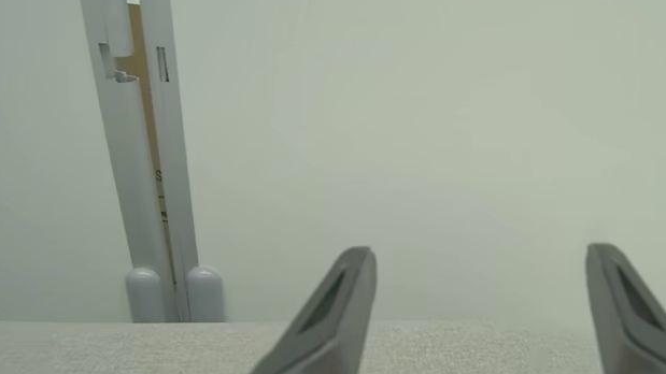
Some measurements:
**Question:** Find the distance between the surface at (253,116) and the surface at (198,75). Measure in inches. Just the number.
**Answer:** 2.7

**Question:** Estimate how far from the lens the surface at (198,75) is. Measure in inches. Just the number.
**Answer:** 24.3

**Question:** How far from the surface at (608,89) is the surface at (453,15) in inches? Just the number.
**Answer:** 7.9

**Question:** What distance is the surface at (231,156) from the camera at in inches? Just the number.
**Answer:** 25.6

**Question:** For the log: distance between the surface at (123,76) and the surface at (231,156) in inches? Just the number.
**Answer:** 5.2

**Question:** Which one's nearer, the surface at (346,285) or the surface at (123,76)?
**Answer:** surface at (346,285)

**Question:** Checking: how far is the surface at (253,116) from my camera right now in inches? Just the number.
**Answer:** 24.8

